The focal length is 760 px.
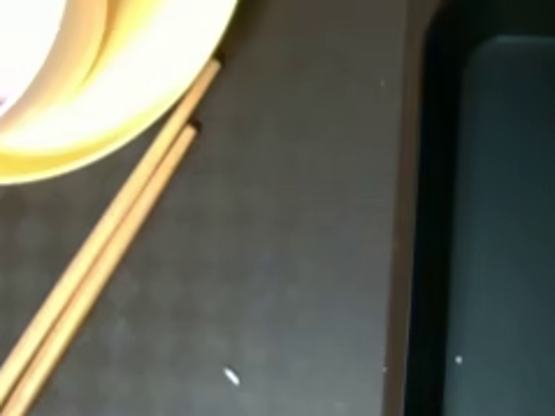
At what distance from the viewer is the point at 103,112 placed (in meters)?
0.291

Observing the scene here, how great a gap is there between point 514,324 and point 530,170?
0.054m

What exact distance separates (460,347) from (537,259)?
0.134 ft

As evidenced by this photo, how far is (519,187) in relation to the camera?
0.825 ft

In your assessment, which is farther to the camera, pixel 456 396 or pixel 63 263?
pixel 63 263

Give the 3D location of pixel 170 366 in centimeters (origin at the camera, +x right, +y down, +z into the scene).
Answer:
(-3.7, 5.8, 28.6)

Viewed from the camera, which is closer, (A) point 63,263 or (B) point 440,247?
(B) point 440,247

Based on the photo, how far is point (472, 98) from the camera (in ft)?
0.841

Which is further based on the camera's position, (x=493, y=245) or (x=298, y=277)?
(x=298, y=277)

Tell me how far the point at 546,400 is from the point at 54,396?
0.593 ft

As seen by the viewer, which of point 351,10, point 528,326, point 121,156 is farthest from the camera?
point 121,156

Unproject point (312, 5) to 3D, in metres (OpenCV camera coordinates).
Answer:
(0.014, -0.073, 0.276)

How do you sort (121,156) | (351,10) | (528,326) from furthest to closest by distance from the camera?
(121,156)
(351,10)
(528,326)

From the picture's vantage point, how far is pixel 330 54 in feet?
0.896

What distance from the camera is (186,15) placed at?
0.281 m

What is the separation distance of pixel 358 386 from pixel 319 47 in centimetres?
12.2

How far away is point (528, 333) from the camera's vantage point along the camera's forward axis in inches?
9.81

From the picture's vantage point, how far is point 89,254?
29.6 centimetres

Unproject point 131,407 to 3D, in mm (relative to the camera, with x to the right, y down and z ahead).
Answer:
(-52, 74, 290)

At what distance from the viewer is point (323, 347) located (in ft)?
0.886

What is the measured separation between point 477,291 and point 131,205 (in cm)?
13.0

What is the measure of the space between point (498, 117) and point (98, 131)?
14.4 centimetres

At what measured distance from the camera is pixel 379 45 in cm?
26.8
